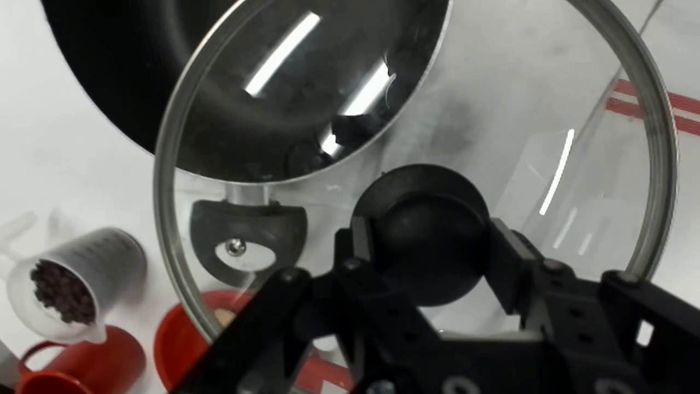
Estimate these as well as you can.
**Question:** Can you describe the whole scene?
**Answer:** A black gripper is at the black knob of a clear glass lid with a metal rim, above a white surface. A dark pot with a black side handle sits partly behind the lid. At the lower left are a clear measuring cup holding small dark pieces, a red cup and another red container.

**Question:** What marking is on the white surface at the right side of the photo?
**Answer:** Red stripes

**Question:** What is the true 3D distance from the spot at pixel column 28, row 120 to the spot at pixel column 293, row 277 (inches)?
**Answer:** 16.1 inches

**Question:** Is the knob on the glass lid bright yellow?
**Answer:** No, the knob is black.

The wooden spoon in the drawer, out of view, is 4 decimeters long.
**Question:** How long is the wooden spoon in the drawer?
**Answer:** The wooden spoon in the drawer is 4 decimeters long.

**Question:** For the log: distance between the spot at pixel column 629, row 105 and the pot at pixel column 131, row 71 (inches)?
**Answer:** 15.1 inches

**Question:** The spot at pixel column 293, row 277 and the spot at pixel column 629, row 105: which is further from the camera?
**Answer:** the spot at pixel column 629, row 105

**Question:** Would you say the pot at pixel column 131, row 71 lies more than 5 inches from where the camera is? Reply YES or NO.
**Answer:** YES

